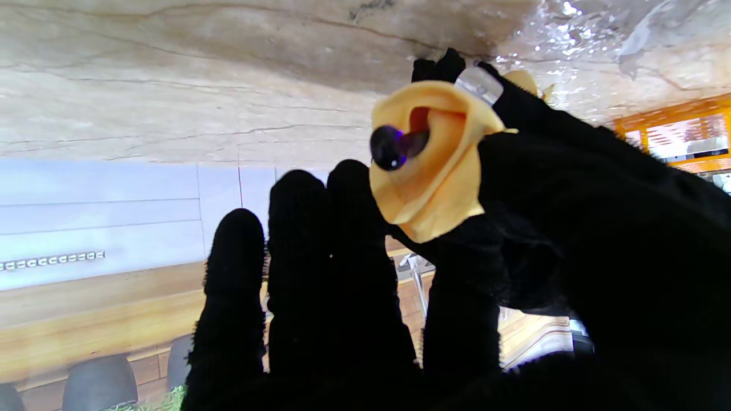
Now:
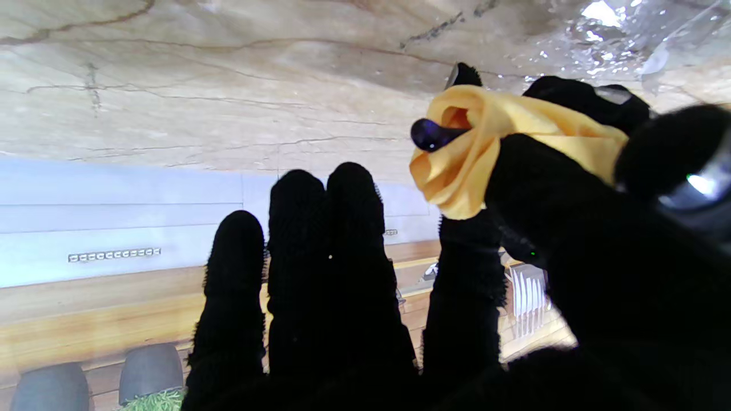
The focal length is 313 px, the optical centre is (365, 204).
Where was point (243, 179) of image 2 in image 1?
[198, 172]
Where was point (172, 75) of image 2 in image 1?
[71, 51]
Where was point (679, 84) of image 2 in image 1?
[657, 67]
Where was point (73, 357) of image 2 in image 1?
[6, 376]
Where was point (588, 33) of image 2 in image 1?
[565, 5]
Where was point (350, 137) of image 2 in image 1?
[310, 125]
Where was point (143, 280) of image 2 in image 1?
[86, 287]
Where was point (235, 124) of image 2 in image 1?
[171, 111]
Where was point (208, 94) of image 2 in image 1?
[127, 75]
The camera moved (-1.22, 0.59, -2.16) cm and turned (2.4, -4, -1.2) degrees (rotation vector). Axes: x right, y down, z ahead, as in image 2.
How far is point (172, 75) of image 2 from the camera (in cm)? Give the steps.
Same point in image 1: (71, 51)
Lens distortion: small
Without the rotation = (71, 51) rotated by (-2.4, 4, 1.2) degrees = (117, 70)
Shift in x = 117 - 172 = -55 px
Pixels from centre = 117 - 365 = -248 px
Depth = (focal length * move right - pixels from centre * move ahead) / shift = (313 * (-1.22) - (-248) * (-2.16)) / (-55) = (-381.86 - 535.68) / (-55) = -917.54 / (-55) = 16.7 cm
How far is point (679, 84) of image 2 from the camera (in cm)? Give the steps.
Same point in image 1: (657, 67)
Lens distortion: too large to triangulate
Depth ~ 20.1 cm
